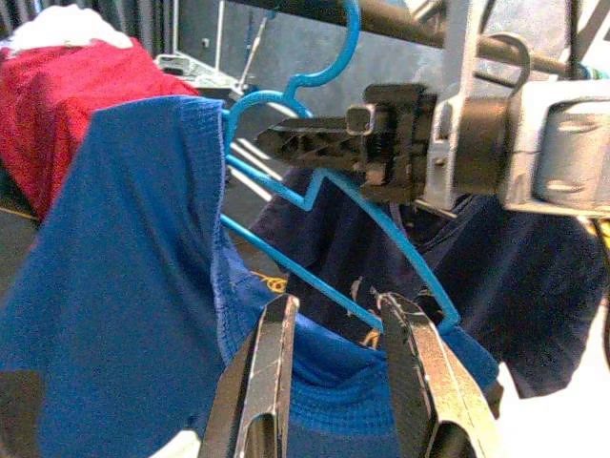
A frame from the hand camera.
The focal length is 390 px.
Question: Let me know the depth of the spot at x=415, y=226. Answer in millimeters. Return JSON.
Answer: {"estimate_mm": 526}

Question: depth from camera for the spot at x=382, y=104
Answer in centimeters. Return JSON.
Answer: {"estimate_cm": 20.5}

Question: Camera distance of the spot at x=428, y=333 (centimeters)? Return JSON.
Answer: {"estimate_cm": 8.7}

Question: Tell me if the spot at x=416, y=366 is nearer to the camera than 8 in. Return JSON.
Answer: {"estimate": true}

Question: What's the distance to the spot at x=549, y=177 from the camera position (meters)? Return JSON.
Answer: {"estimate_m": 0.169}

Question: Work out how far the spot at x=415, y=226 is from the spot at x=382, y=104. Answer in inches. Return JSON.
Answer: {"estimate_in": 13.6}

